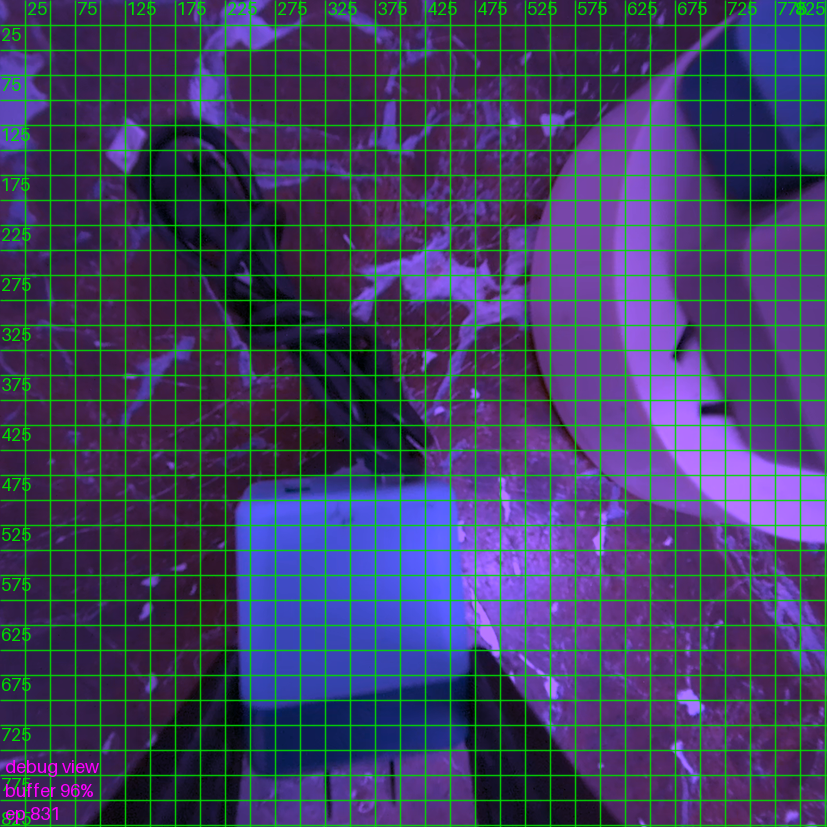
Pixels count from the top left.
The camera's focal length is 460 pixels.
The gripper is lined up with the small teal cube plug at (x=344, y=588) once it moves 2 mm left and 28 mm up.
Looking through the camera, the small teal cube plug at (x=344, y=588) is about 78 mm away.
